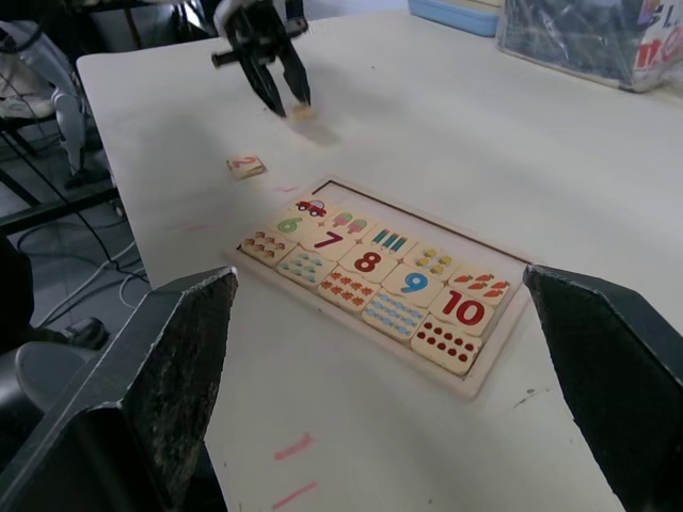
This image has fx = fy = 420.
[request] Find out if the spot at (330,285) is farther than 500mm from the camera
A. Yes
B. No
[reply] B
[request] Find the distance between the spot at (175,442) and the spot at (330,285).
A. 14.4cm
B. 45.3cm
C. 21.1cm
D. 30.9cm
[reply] C
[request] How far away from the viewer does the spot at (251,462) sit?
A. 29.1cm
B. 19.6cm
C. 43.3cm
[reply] B
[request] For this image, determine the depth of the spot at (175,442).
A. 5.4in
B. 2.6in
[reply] B
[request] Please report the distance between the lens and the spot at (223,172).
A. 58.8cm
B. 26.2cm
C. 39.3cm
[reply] C
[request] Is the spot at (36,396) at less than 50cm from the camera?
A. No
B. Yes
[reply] B
